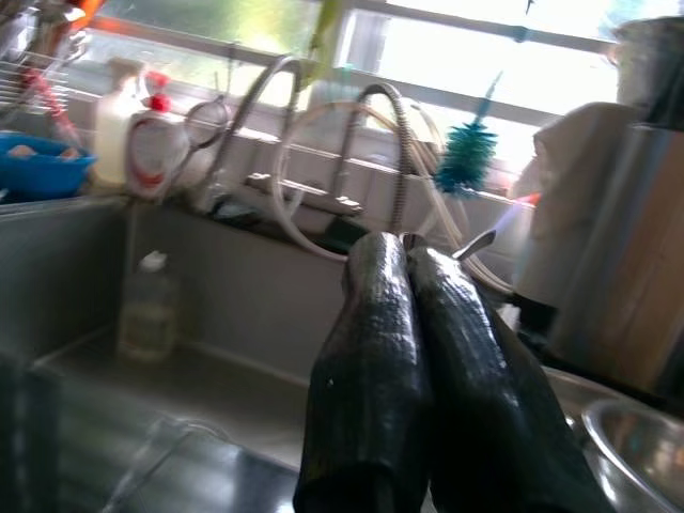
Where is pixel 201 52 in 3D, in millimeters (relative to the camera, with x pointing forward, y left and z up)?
(698, 233, 324)

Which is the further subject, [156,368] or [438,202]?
[156,368]

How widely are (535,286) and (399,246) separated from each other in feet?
1.52

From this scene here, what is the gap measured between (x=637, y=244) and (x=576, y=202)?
0.11 meters

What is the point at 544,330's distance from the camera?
47.9cm

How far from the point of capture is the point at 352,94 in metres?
0.64

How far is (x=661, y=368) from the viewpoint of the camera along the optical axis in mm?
370

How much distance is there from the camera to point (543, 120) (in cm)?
61.4

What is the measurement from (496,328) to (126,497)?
18.3 cm

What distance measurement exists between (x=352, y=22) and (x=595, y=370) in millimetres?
553

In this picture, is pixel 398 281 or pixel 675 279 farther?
pixel 675 279

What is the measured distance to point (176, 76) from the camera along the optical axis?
71.7 centimetres

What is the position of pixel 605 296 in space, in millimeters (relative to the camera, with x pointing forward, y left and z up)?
(380, -233, -41)

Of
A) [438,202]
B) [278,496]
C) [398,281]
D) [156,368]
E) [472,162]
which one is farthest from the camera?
[156,368]

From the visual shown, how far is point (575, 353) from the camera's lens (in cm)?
39.7

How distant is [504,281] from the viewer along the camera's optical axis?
1.940ft

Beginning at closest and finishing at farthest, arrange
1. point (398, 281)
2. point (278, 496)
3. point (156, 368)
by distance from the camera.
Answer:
point (398, 281)
point (278, 496)
point (156, 368)

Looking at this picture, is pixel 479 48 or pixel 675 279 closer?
pixel 675 279

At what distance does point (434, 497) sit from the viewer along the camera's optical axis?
62mm

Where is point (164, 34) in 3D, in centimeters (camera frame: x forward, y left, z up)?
(70.5, 29.8, 35.8)

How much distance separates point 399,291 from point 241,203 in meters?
0.64

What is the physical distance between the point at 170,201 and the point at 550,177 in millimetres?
542

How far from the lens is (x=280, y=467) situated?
0.21 meters
